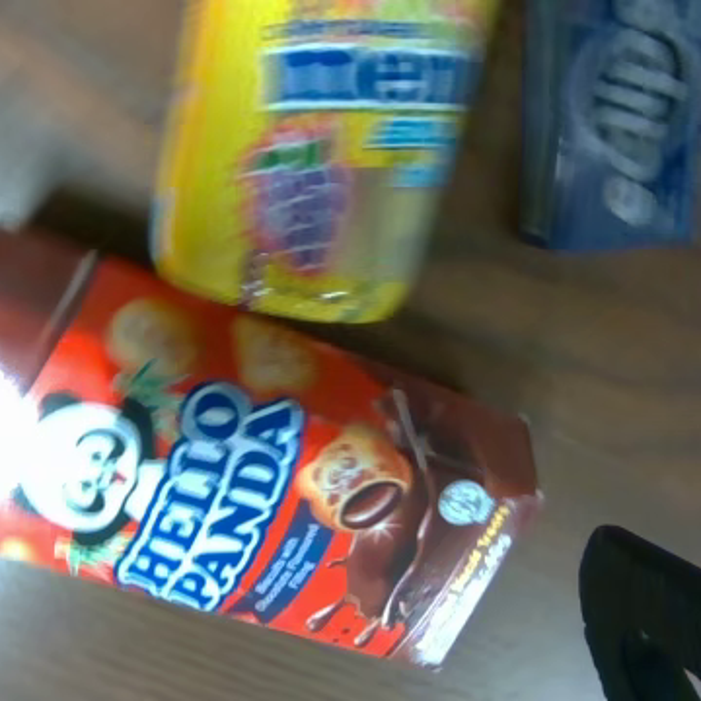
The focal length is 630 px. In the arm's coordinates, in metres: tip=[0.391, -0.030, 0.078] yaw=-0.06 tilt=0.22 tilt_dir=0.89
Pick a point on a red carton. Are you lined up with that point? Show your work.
Red carton: pixel (158, 448)
Where the gripper would land: (236, 456)
Gap right in the image ≈ -0.016 m
Gap up in the image ≈ 0.003 m
Image right, in the arm's axes = (cos(yaw), sin(yaw)) = (cos(-0.06), sin(-0.06)) = (0.998, -0.060)
Image up, in the arm's axes = (-sin(yaw), cos(yaw)) = (0.060, 0.998)
Move = gap right × image right + gap up × image up = -0.016 × (0.998, -0.060) + 0.003 × (0.060, 0.998) = (-0.016, 0.004) m
Target = tip + move = (0.391, -0.030) + (-0.016, 0.004) = (0.375, -0.026) m
Distance to move = √((-0.016)² + 0.004²) = 0.016 m
Lined up (within 0.02 m)? 0.016 < 0.02, so yes
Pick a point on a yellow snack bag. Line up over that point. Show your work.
Yellow snack bag: pixel (328, 84)
Where the gripper would land: (236, 456)
Gap right in the image ≈ 0.016 m
Gap up in the image ≈ 0.075 m
Image right, in the arm's axes = (cos(yaw), sin(yaw)) = (cos(-0.06), sin(-0.06)) = (0.998, -0.060)
Image up, in the arm's axes = (-sin(yaw), cos(yaw)) = (0.060, 0.998)
Move = gap right × image right + gap up × image up = 0.016 × (0.998, -0.060) + 0.075 × (0.060, 0.998) = (0.020, 0.074) m
Target = tip + move = (0.391, -0.030) + (0.020, 0.074) = (0.411, 0.044) m
Distance to move = √(0.020² + 0.074²) = 0.077 m
Already lined up (within 0.02 m)? 0.077 ≥ 0.02, so no
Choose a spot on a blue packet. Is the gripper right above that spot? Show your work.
Blue packet: pixel (622, 61)
Where the gripper would land: (236, 456)
Gap right in the image ≈ 0.090 m
Gap up in the image ≈ 0.087 m
Image right, in the arm's axes = (cos(yaw), sin(yaw)) = (cos(-0.06), sin(-0.06)) = (0.998, -0.060)
Image up, in the arm's axes = (-sin(yaw), cos(yaw)) = (0.060, 0.998)
Move = gap right × image right + gap up × image up = 0.090 × (0.998, -0.060) + 0.087 × (0.060, 0.998) = (0.095, 0.081) m
Target = tip + move = (0.391, -0.030) + (0.095, 0.081) = (0.486, 0.051) m
Distance to move = √(0.095² + 0.081²) = 0.125 m
Lined up (within 0.02 m)? 0.125 ≥ 0.02, so no
